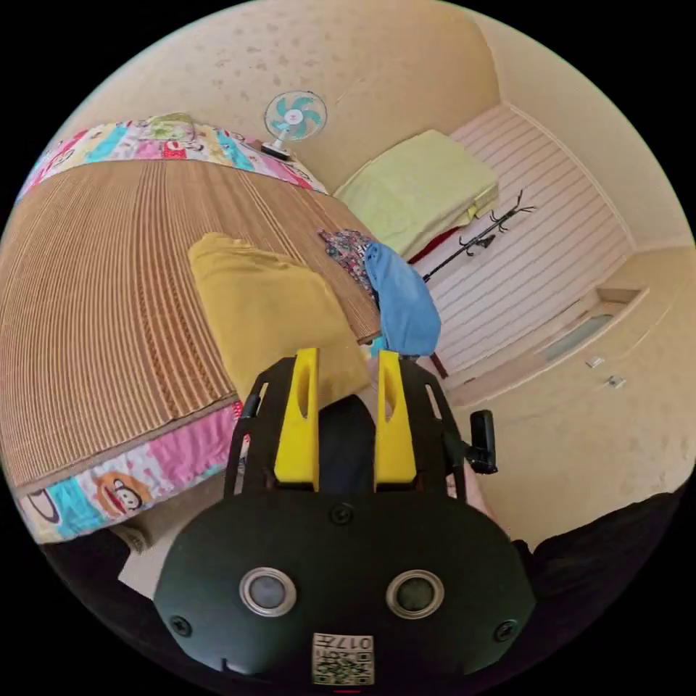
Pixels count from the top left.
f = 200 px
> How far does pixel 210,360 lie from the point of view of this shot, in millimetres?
Around 332 mm.
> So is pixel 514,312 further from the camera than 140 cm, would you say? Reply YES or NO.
YES.
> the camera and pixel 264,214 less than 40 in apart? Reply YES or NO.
YES.
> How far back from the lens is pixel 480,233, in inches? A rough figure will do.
Close to 86 in.
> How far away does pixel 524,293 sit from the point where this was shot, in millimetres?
2265 mm from the camera.
